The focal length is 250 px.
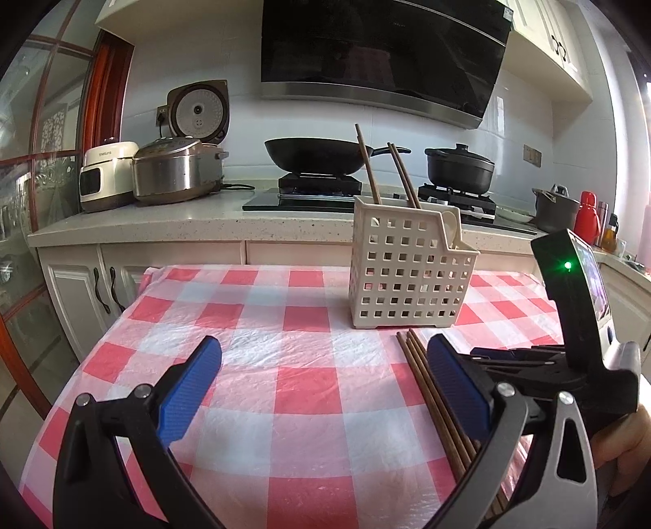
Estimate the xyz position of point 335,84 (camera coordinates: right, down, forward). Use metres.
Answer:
(0.040, -0.656, 0.728)

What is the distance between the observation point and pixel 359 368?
0.770ft

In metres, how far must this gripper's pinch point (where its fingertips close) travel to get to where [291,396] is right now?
0.11

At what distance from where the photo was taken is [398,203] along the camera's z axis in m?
0.31

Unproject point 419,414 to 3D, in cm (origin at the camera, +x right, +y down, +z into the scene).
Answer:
(8.2, 12.6, 17.9)

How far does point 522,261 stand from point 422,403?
21.38 inches

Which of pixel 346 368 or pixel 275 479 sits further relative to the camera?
pixel 346 368

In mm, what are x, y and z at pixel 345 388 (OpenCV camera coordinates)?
(19, 109, 210)

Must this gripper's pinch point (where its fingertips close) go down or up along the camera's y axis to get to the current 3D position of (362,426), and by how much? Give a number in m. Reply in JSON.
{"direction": "down", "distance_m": 0.092}

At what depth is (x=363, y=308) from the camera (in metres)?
0.28

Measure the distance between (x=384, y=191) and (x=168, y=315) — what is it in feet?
2.92

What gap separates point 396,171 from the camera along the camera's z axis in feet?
3.20

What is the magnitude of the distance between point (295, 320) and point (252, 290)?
0.337 feet

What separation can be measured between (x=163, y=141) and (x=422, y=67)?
90.1 cm

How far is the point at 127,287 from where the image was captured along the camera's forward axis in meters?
0.46

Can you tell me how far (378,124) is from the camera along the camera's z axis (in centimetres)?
89.2

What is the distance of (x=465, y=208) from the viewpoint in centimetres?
66.8

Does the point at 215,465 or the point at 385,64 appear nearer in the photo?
the point at 215,465

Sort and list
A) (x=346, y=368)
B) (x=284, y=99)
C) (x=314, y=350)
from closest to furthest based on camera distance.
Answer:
(x=346, y=368), (x=314, y=350), (x=284, y=99)

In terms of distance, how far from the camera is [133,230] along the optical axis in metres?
0.39

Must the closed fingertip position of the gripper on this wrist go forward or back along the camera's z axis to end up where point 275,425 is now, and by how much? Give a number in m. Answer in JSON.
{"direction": "forward", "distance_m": 0.037}

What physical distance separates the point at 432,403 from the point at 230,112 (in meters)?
1.09

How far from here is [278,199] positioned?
0.59m

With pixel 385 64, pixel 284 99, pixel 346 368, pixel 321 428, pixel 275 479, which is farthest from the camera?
pixel 284 99

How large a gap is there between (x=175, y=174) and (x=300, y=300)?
51.7 centimetres

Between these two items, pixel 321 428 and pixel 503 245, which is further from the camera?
pixel 503 245

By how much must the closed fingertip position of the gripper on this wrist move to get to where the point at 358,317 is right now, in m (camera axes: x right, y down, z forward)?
(0.040, 0.024, 0.160)
